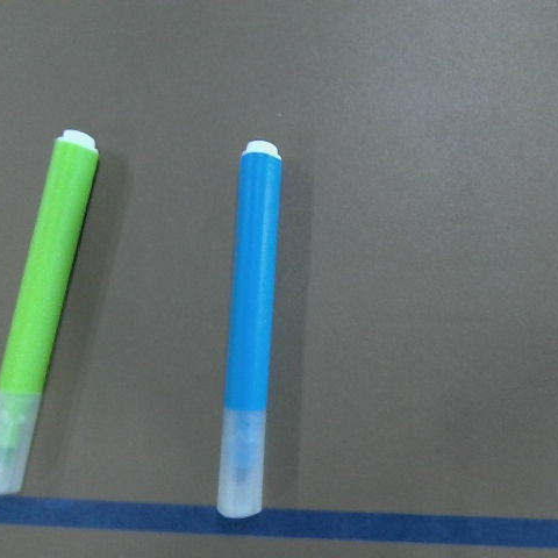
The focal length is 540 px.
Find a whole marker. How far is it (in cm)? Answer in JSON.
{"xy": [8, 435], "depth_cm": 19.0}
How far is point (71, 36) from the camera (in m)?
0.221
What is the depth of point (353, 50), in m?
0.217
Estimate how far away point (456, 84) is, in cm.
21.4
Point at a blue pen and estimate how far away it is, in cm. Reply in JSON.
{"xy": [259, 191], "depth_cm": 19.7}
